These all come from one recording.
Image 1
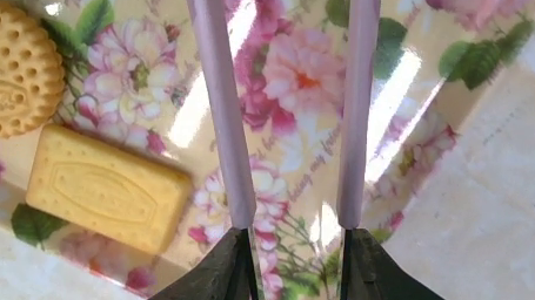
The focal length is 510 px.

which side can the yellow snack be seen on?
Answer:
Left
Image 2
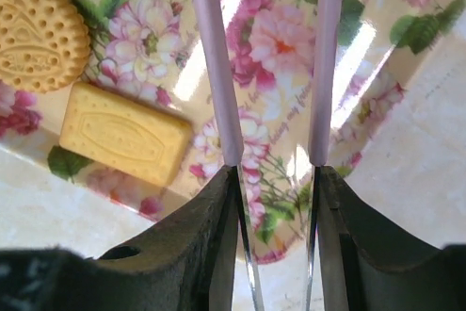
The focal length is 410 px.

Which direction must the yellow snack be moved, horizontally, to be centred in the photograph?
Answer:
Right
